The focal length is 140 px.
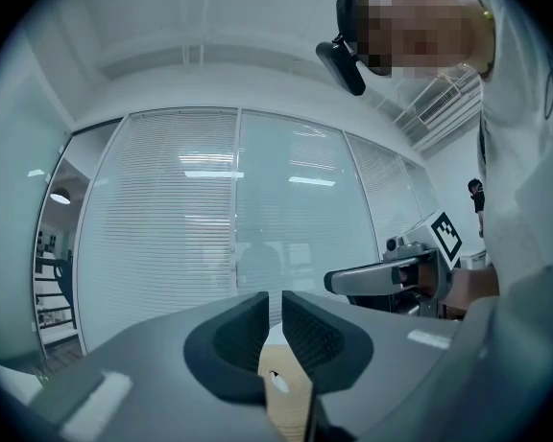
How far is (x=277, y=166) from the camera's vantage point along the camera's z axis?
1.000 meters

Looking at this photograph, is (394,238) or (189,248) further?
(189,248)

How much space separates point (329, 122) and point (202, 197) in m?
1.516

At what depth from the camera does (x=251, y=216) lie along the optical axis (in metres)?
0.845

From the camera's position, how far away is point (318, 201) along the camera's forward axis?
3.277 ft

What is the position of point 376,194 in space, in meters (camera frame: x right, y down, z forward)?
(0.964, -0.259, 1.214)

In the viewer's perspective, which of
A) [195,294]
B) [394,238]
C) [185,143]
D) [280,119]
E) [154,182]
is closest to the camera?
[394,238]

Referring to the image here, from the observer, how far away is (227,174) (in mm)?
884

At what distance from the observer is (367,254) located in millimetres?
987

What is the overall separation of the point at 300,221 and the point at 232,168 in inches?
22.12

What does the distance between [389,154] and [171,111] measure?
254.1 cm

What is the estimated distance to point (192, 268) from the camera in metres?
0.683

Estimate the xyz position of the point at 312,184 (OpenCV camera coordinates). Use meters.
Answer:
(0.265, -0.270, 1.031)

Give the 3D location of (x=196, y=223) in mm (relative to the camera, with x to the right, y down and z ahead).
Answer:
(-449, 16, 753)

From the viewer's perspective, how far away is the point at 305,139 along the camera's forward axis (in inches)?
45.93

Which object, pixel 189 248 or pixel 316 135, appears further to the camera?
pixel 316 135

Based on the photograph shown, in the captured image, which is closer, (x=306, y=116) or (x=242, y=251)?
(x=242, y=251)

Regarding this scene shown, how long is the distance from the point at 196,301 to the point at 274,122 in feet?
4.747

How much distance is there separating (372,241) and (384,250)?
0.166m

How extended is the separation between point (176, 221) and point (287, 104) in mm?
1516

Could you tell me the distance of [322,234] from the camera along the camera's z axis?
0.933 metres

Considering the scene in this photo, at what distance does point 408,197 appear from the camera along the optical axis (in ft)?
4.617

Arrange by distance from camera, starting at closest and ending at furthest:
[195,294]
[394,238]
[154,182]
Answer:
[394,238] < [195,294] < [154,182]
